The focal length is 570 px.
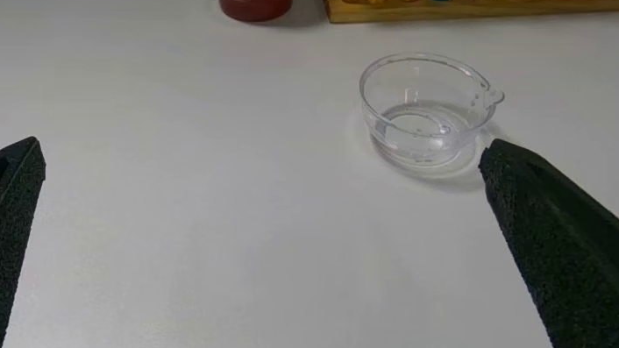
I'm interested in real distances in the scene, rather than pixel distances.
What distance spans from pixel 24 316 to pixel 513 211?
27.4cm

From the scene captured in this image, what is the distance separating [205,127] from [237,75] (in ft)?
0.213

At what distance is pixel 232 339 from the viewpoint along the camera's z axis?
298 mm

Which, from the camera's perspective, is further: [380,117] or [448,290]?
[380,117]

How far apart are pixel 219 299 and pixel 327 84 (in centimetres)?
20.6

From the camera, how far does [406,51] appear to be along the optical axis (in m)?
0.491

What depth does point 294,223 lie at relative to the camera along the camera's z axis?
14.05 inches

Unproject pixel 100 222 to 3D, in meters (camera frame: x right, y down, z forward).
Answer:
(-0.133, 0.031, 0.346)

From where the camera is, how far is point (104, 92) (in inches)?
16.99

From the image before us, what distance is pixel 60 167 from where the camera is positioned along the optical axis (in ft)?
1.233

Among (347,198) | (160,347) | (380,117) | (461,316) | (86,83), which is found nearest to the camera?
(160,347)

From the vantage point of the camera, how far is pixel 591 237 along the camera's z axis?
0.101 meters

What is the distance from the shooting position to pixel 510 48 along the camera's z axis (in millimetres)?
498

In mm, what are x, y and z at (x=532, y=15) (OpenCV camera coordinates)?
(194, -141, 536)

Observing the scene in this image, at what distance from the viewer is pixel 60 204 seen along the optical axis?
0.353 meters

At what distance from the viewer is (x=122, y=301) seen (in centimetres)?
30.8

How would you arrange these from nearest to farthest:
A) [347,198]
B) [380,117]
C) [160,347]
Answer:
[160,347] → [347,198] → [380,117]

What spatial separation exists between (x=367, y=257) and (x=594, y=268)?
0.252 m

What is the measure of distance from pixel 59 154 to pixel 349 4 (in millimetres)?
286

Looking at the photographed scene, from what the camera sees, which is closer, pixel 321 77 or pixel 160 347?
pixel 160 347

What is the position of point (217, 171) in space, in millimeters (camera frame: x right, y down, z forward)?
(-64, -2, 383)

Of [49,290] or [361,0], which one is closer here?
[49,290]

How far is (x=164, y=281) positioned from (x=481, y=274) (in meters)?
0.182
